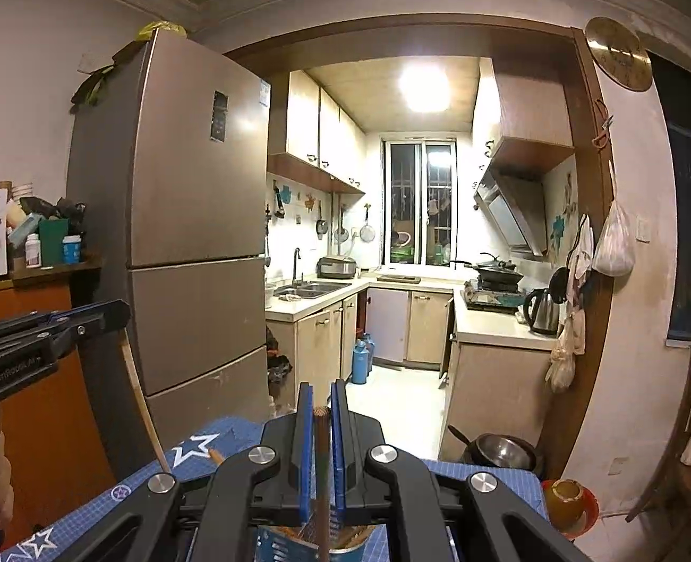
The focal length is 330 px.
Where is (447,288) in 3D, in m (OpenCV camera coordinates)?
(0.880, 0.060, 2.737)

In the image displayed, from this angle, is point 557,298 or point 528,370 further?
point 528,370

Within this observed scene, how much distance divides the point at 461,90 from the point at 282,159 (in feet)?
4.609

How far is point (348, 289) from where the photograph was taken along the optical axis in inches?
97.32

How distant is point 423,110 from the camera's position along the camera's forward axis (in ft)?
8.273

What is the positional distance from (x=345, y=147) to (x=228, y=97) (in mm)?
1828

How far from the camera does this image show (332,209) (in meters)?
3.343

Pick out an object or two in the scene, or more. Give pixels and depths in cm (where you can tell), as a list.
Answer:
- holder (289, 559): 27.2 cm
- small orange bowl (568, 506)
- metal pot (502, 453): 122.0 cm
- blue star-printed cutting mat (82, 517): 30.5 cm

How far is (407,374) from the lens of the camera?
2.816 metres

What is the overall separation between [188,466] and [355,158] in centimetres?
284.2

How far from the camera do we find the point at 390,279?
304.4 centimetres

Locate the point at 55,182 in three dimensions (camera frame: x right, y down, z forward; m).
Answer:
(-1.088, -0.408, 0.840)

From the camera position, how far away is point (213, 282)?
942 mm

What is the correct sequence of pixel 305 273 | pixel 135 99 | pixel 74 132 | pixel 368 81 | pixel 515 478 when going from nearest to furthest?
pixel 515 478
pixel 135 99
pixel 74 132
pixel 368 81
pixel 305 273

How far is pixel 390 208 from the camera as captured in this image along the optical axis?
3386 mm

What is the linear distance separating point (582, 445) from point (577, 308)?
0.567 m

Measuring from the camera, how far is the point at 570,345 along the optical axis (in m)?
1.034

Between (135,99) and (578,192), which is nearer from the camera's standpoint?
(135,99)
